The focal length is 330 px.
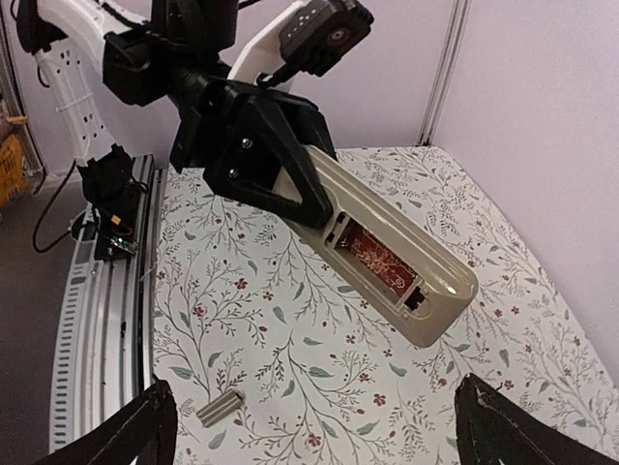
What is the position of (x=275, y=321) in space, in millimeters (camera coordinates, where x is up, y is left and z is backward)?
(-124, 49, -441)

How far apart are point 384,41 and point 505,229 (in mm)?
503

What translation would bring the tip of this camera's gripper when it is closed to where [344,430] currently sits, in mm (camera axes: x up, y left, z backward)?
(-183, -39, -246)

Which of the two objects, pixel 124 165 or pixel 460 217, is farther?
pixel 460 217

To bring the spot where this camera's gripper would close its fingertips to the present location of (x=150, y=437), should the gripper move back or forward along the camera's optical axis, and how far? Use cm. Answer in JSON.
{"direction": "back", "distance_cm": 1.7}

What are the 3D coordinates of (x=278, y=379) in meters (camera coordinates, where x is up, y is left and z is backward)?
(-0.185, 0.041, -0.382)

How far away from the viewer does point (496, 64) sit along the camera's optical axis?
0.590 meters

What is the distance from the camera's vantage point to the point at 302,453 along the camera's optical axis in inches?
12.45

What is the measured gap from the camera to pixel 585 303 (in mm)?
459

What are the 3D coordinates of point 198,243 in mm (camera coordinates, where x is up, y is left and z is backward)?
(-22, 187, -528)

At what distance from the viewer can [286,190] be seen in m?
0.190

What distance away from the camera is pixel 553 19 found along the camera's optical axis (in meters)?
0.416

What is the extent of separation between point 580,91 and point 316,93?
0.566 metres

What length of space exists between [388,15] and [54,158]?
2.769 feet

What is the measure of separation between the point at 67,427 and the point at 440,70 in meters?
1.032

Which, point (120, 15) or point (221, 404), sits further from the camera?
point (221, 404)

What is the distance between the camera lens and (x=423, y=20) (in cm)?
64.8

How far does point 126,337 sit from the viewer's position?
1.290ft

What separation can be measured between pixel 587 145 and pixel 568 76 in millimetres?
133

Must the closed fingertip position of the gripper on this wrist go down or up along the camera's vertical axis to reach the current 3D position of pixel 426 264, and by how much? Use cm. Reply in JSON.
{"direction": "up", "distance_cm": 3.7}

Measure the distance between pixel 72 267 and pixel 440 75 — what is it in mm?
927

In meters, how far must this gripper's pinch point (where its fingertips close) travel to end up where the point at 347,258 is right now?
0.089

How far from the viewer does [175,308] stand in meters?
0.438

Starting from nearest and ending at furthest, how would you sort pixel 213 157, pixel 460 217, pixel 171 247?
pixel 213 157 < pixel 171 247 < pixel 460 217

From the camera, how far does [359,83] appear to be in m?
0.736

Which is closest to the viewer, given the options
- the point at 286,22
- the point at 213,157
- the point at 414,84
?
the point at 286,22

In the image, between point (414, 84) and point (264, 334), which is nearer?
point (264, 334)
